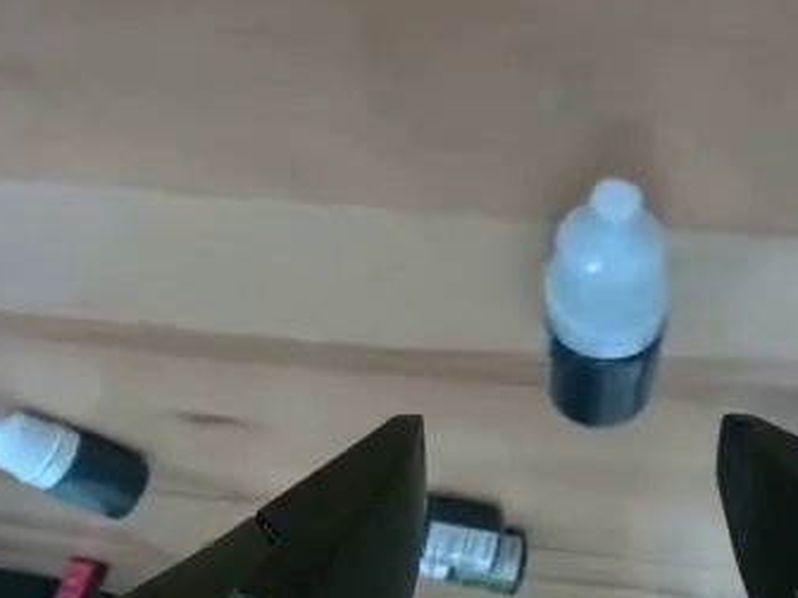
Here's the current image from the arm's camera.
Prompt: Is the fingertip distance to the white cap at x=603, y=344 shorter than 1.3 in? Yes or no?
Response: Yes

